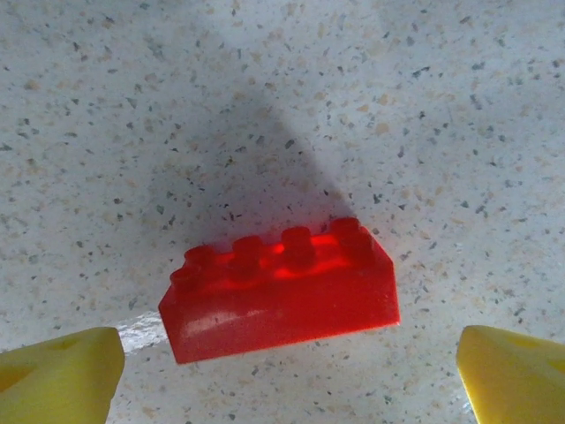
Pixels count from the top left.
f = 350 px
<question>How far laterally do the gripper fingers have to travel to be aligned with the red lego @ <281, 292>?</question>
<answer>My estimate is 0.2cm to the left.</answer>
<question>Where is the red lego @ <281, 292> vertically relative to where my hand is pointing, in the wrist camera image?</question>
<answer>You need 1.2cm up.</answer>
